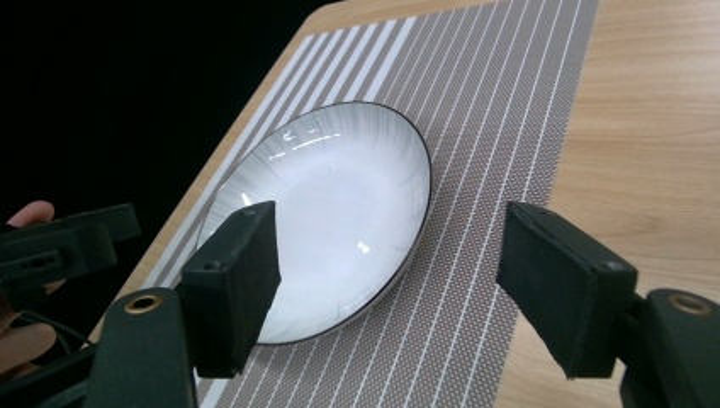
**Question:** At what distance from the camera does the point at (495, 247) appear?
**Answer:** 199 mm or so.

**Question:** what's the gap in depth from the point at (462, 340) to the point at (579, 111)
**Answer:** Roughly 37 mm.

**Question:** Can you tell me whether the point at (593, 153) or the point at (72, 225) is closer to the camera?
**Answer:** the point at (593, 153)

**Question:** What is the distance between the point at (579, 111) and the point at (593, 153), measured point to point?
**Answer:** Somewhere around 33 mm.

